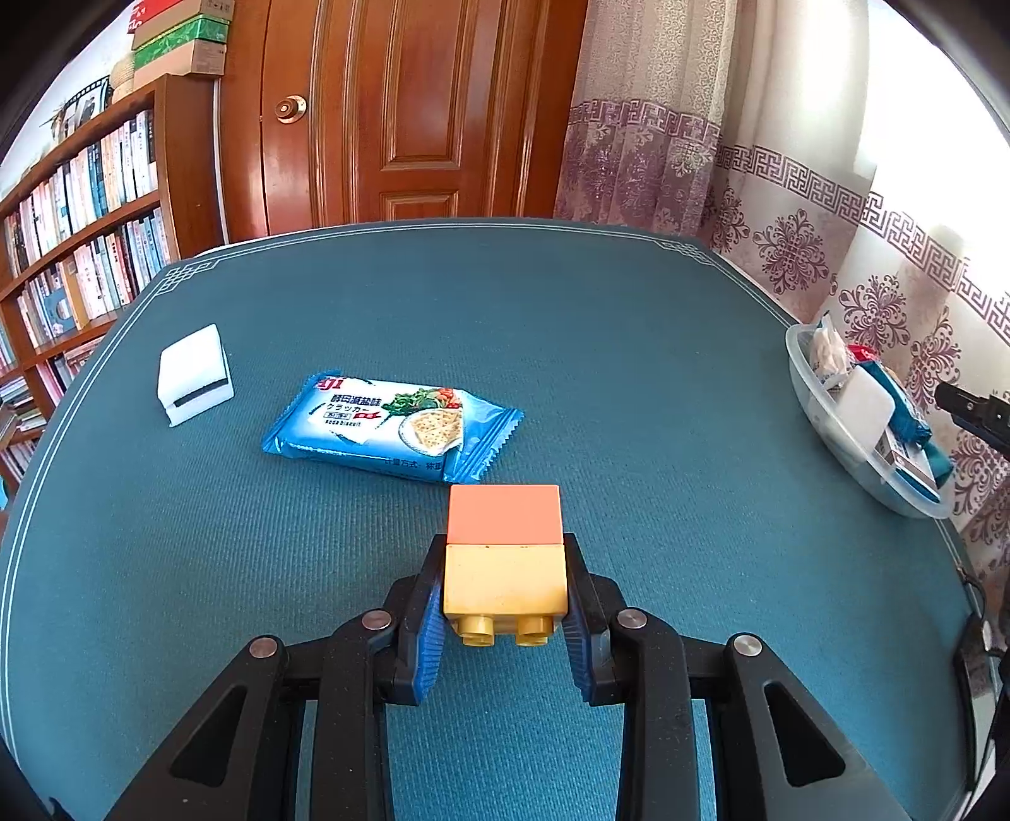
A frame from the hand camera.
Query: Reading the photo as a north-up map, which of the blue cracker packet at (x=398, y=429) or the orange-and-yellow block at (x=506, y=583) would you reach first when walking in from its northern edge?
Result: the blue cracker packet
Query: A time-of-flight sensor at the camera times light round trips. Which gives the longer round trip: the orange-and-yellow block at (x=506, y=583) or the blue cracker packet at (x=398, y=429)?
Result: the blue cracker packet
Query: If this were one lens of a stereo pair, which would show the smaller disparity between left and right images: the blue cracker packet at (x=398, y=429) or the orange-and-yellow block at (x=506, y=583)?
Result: the blue cracker packet
